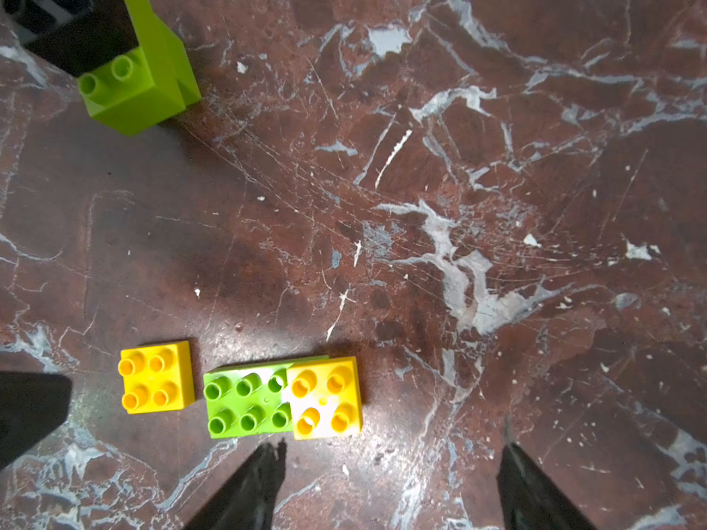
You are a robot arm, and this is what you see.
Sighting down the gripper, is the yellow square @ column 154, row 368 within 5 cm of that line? No.
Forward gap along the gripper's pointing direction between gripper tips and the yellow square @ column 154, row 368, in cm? 5.8 cm or so.
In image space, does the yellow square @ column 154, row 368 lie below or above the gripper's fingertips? The yellow square @ column 154, row 368 appears above the gripper's fingertips in the frame.
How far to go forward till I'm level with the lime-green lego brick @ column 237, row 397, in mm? About 51 mm.
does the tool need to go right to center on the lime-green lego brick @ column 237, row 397 No.
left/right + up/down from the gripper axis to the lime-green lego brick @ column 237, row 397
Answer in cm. Move 7.5 cm to the left and 3.1 cm down.
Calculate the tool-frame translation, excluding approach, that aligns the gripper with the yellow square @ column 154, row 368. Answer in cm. The in-plane displacement from the gripper axis to the yellow square @ column 154, row 368 amounts to 11.9 cm to the left and 2.1 cm down.
